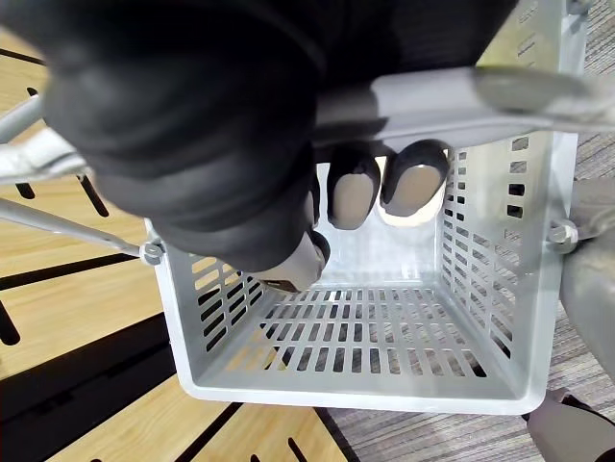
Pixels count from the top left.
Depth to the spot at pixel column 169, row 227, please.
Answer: Approximately 2.6 inches
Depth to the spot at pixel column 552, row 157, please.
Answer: Approximately 6.1 inches
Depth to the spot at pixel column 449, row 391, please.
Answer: Approximately 8.6 inches
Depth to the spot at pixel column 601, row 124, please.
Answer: Approximately 2.7 inches
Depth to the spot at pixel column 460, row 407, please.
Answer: Approximately 8.4 inches
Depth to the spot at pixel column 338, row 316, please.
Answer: Approximately 12.6 inches
